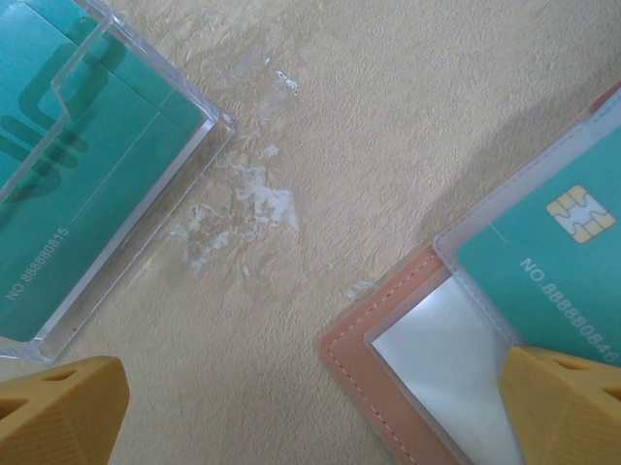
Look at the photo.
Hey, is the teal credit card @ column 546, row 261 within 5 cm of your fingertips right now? no
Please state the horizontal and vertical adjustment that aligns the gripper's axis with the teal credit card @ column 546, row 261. 5.6 cm right / 2.6 cm up
